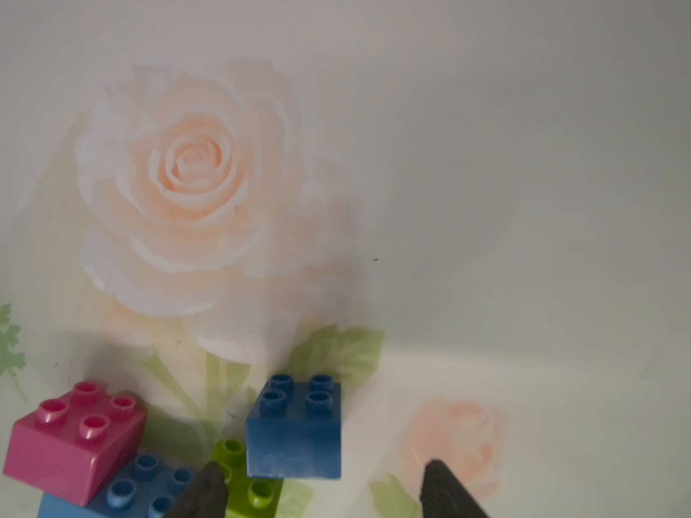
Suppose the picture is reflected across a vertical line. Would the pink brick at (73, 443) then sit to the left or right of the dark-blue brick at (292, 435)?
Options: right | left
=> right
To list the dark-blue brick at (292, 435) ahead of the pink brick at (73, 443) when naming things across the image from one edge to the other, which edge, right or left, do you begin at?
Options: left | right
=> right
